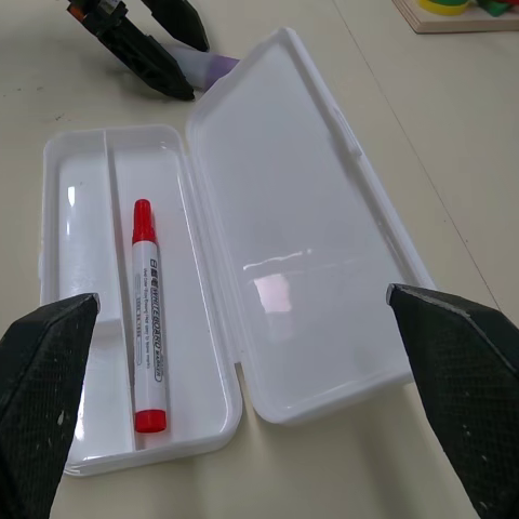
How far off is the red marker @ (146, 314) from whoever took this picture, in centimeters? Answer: 22.2cm.
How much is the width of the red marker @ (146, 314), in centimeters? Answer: 1.4cm.
